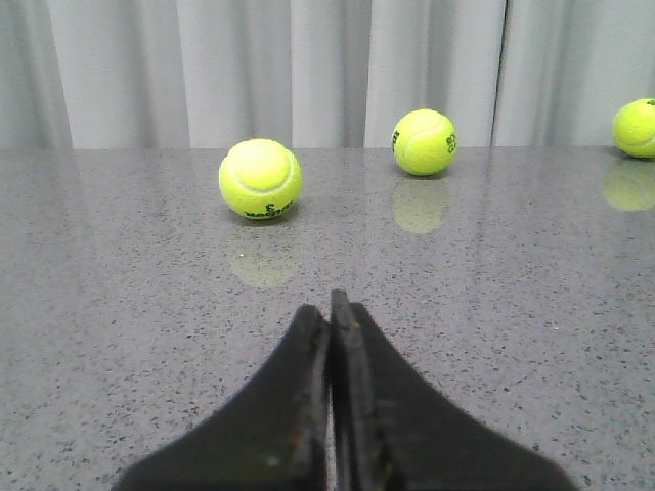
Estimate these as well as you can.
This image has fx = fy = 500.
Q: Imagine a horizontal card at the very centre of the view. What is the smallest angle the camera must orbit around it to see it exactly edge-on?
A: 25 deg.
